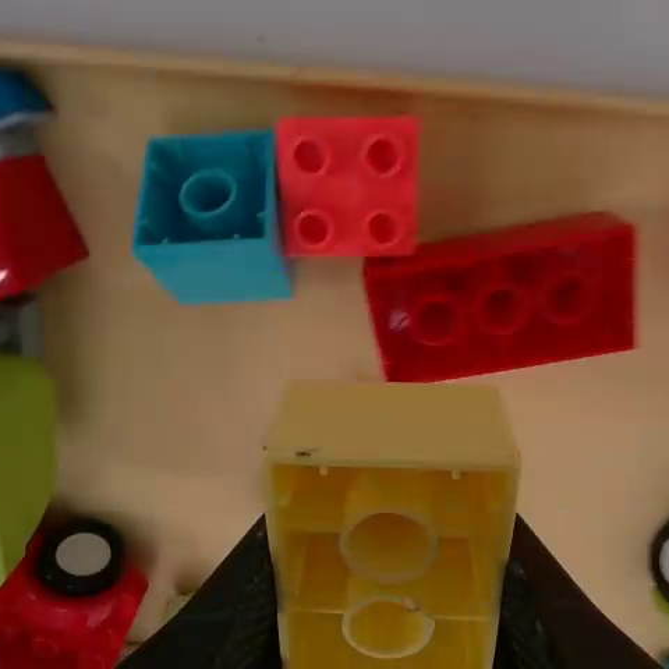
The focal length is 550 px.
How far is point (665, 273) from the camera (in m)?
0.155
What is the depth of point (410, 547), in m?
0.078
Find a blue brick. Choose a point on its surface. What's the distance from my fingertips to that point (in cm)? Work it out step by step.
Where the fingertips would meet: at (371, 537), depth ≈ 9.5 cm
Blue brick: at (206, 233), depth ≈ 13.2 cm
Ahead = object depth - fingertip depth = 13.2 - 9.5 = 3.7 cm
Right of the fingertips ≈ -4.0 cm
Down from the fingertips ≈ -6.0 cm
Total distance = √(ahead² + right² + down²) = √(3.7² + (-4.0)² + (-6.0)²) = 8.1 cm
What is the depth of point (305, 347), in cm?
16.7
